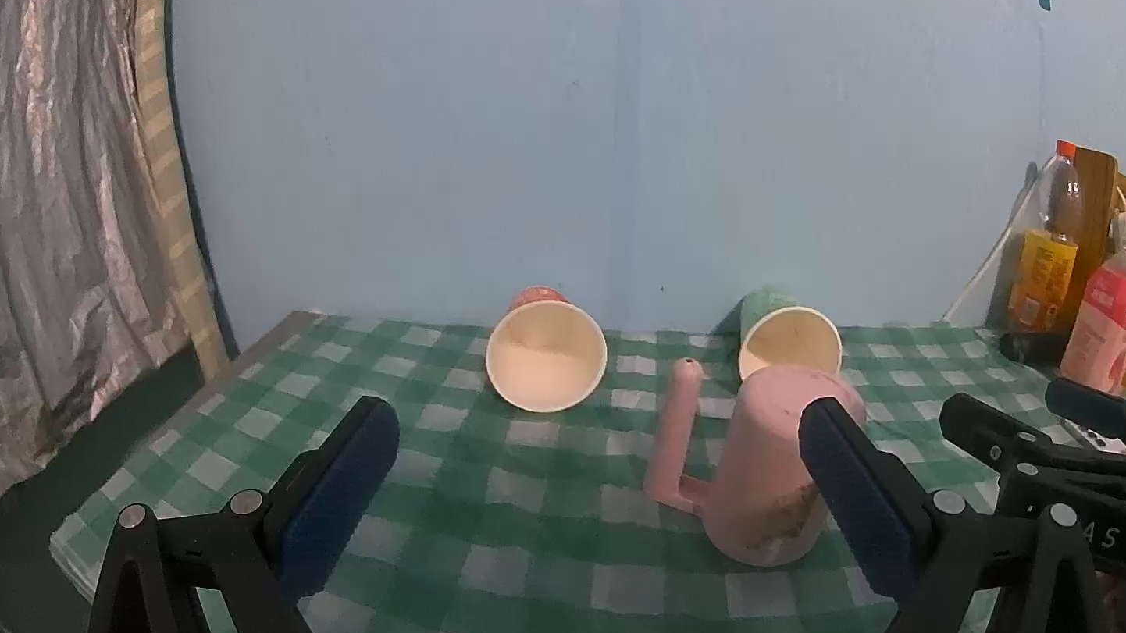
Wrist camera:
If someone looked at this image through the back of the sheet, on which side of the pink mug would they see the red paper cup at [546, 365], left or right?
Right
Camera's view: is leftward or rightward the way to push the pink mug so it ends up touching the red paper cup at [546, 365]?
Leftward
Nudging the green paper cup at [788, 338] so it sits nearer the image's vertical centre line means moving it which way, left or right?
Left
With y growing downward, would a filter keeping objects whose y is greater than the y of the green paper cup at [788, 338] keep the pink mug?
Yes
